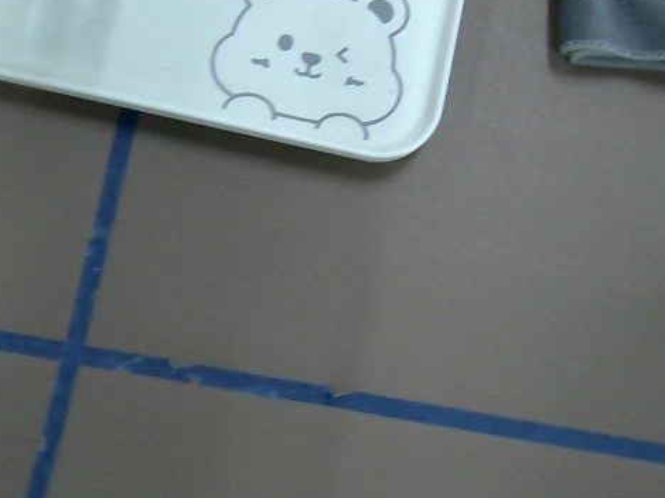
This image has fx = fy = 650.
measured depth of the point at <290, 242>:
337 mm.
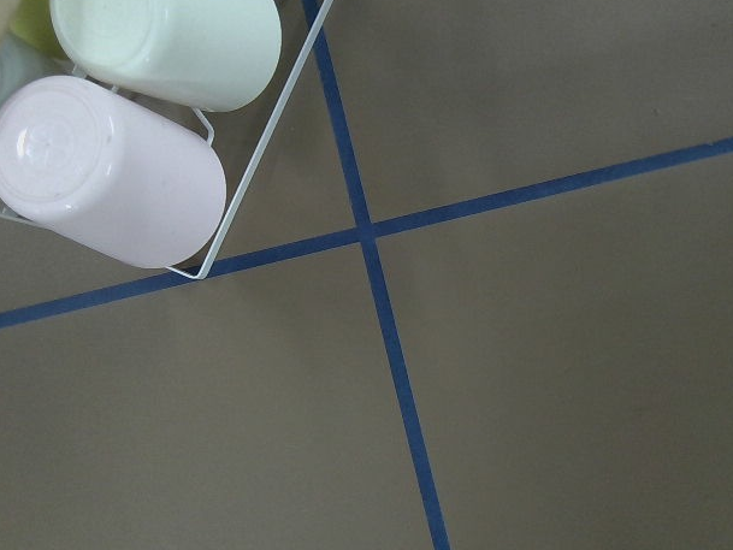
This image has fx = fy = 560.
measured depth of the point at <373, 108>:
374 mm.
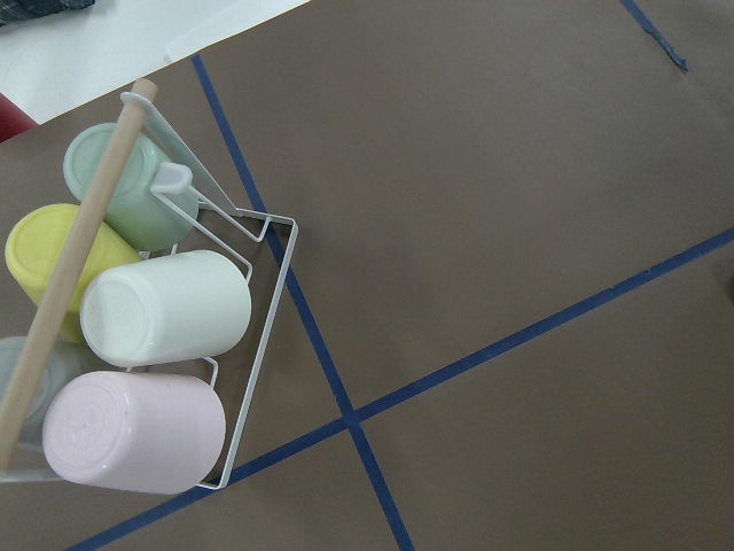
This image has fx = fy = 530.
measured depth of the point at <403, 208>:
473 mm.
